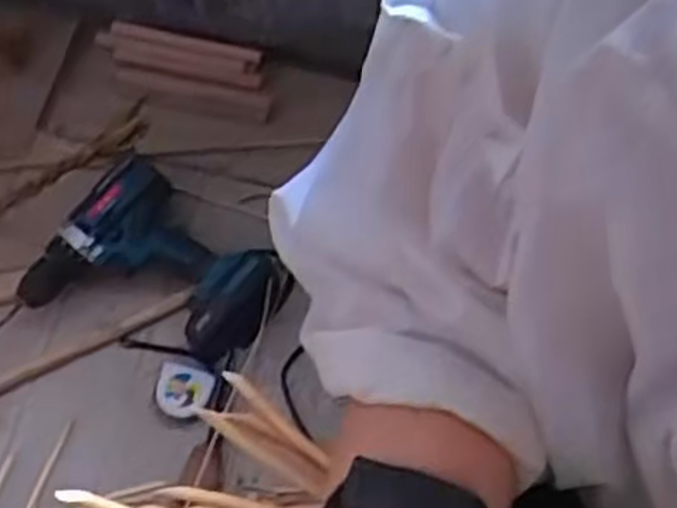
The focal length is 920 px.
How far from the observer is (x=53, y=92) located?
3.171 feet

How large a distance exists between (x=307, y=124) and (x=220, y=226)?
140mm

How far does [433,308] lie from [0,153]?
0.740 metres

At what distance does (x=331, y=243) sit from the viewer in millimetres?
383

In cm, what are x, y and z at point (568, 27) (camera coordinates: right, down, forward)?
(5.9, -5.8, 23.7)

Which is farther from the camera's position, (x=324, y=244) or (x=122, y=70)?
(x=122, y=70)

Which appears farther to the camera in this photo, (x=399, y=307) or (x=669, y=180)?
(x=399, y=307)

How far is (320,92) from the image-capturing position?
3.158 feet

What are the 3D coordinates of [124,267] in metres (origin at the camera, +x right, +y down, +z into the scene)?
(-0.208, 0.013, 0.892)

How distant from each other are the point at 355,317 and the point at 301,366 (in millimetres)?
492

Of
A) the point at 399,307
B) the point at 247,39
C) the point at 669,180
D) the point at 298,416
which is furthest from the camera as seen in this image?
the point at 247,39

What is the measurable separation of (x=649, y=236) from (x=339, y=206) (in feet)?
0.447

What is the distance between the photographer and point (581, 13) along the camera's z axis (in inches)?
9.18

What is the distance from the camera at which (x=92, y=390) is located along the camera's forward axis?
888 millimetres

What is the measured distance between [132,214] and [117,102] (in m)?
0.137

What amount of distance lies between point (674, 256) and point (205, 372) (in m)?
0.641

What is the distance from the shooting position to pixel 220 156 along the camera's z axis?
3.135 feet

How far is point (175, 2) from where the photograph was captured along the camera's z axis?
91.9 cm

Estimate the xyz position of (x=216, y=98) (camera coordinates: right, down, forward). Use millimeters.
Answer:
(-127, -162, 962)

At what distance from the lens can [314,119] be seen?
0.960m

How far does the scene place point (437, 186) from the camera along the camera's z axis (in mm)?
318

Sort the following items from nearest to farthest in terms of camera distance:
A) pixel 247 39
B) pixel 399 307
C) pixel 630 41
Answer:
pixel 630 41
pixel 399 307
pixel 247 39

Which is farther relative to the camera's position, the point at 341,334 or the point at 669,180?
the point at 341,334
